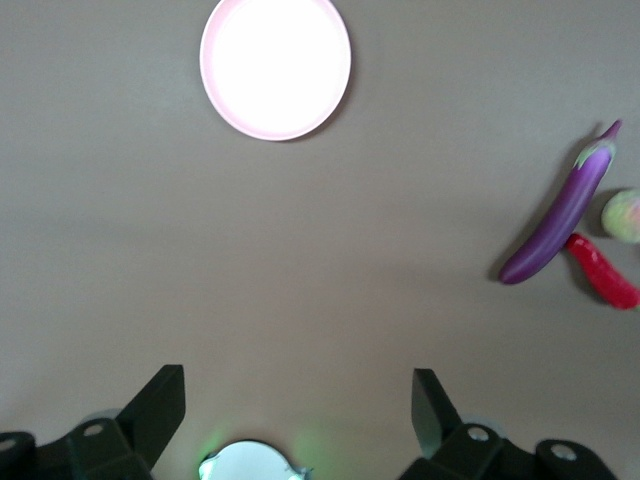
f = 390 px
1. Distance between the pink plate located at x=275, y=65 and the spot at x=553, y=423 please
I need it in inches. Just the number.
27.6
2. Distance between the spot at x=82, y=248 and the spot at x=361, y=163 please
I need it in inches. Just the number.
18.3
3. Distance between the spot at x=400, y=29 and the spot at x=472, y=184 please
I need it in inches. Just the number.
9.0
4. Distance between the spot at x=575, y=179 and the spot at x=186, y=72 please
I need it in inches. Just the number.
21.5
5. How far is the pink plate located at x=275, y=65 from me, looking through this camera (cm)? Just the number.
52.0
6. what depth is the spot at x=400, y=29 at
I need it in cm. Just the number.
50.1
